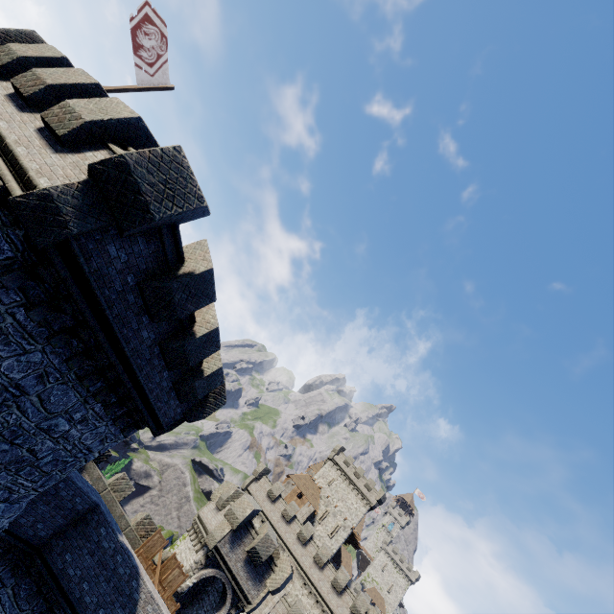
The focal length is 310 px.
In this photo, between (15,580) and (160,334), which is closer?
(160,334)

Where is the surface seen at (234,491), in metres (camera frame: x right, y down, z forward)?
(-5.75, 14.65, 24.36)

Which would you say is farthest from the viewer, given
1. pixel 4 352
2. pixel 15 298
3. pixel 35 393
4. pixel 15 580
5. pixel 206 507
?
pixel 206 507

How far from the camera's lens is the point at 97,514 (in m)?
15.4

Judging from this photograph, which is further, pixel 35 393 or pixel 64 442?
pixel 64 442

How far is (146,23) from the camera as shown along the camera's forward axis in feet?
37.6

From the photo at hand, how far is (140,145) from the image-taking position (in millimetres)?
7754

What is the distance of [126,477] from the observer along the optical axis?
64.6ft

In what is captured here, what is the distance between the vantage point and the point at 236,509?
22.1 meters

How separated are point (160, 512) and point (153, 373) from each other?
3067 inches

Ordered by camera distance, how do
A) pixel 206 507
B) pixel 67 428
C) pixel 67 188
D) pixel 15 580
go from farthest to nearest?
pixel 206 507, pixel 15 580, pixel 67 428, pixel 67 188

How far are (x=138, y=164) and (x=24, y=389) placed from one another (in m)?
6.45

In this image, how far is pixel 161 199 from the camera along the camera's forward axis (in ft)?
20.6

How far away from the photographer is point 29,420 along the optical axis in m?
8.46

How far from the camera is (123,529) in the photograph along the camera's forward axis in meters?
18.7

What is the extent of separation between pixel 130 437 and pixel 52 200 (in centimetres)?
7696

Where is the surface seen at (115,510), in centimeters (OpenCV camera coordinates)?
(-1170, 1246, 1877)

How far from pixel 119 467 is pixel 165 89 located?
70.3m

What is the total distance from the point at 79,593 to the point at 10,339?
15346 millimetres

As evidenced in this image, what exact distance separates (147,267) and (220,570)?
76.9ft

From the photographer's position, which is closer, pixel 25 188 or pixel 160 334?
pixel 25 188

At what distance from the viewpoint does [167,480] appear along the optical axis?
244ft

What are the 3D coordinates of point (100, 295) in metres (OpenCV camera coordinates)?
(-4.69, -0.25, 6.96)
